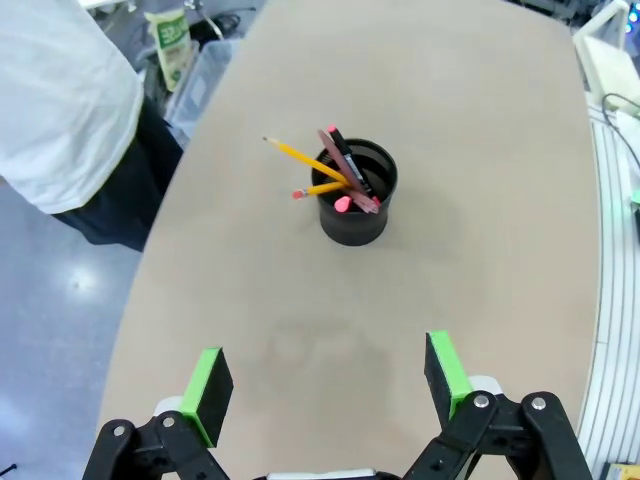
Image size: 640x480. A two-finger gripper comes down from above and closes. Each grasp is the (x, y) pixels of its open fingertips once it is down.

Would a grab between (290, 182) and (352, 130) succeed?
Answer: Yes

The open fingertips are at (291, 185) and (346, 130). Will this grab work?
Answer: Yes

